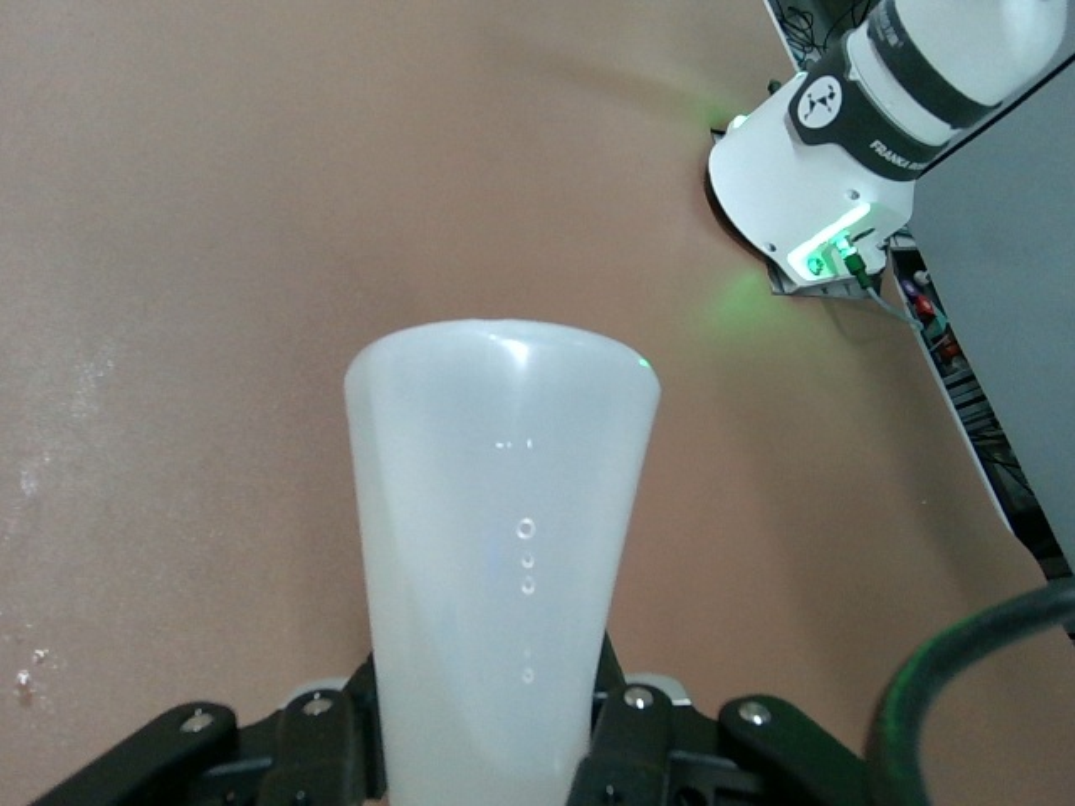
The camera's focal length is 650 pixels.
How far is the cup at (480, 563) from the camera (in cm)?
14.2
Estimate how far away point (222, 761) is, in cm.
10.6
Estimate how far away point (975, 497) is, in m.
0.591
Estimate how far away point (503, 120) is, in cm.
49.6
